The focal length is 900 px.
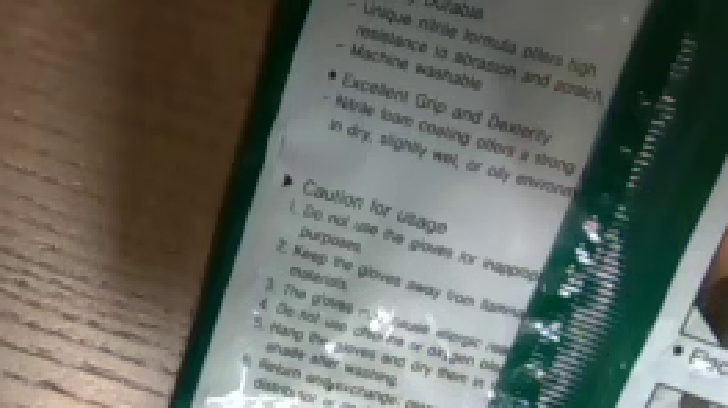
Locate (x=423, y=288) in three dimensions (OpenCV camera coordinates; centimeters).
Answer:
(0.9, 1.4, 15.4)

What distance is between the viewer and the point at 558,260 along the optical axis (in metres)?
0.154

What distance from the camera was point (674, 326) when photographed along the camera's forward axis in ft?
0.512

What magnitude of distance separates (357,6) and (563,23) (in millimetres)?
32

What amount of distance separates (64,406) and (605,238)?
0.328ft

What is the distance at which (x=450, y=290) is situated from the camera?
0.506 ft

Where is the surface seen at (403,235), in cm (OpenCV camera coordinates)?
(0.6, 0.5, 15.2)

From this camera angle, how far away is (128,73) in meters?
0.155

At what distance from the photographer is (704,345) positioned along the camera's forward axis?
157 millimetres

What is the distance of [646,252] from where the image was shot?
0.154 meters

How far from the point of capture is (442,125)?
0.150 m

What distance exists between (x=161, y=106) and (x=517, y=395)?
7.9cm

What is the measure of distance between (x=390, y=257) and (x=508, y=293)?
0.067 ft

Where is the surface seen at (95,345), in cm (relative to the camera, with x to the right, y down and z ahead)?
(-5.0, 2.6, 16.0)

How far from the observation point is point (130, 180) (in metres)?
0.157

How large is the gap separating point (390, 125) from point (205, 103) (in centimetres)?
3.2

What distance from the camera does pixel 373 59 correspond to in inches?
5.86

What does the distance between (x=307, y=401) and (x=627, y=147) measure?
0.066 metres
